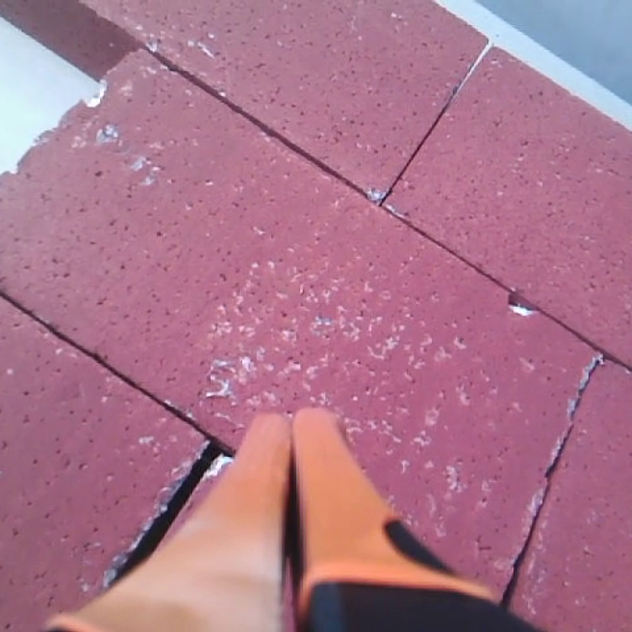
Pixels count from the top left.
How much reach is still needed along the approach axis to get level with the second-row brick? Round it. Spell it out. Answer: fourteen centimetres
